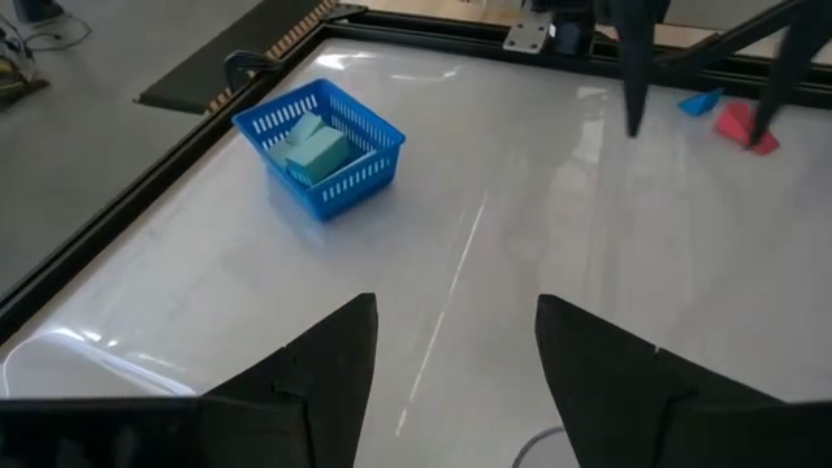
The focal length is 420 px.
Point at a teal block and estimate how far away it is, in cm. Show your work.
Pixel: (310, 124)
Endpoints: (286, 139), (318, 117)
Size in pixels = sqrt((318 - 286)^2 + (139 - 117)^2) = 39 px
True size: about 4.4 cm
Distance from the camera = focal length * true size / size in pixels = 420 * 4.4 / 39 = 47.4 cm
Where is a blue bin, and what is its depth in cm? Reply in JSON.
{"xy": [267, 121], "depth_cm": 45.4}
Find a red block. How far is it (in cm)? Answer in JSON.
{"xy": [732, 125], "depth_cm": 45.9}
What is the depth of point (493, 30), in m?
0.62
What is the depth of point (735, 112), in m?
0.47
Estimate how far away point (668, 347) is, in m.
0.31
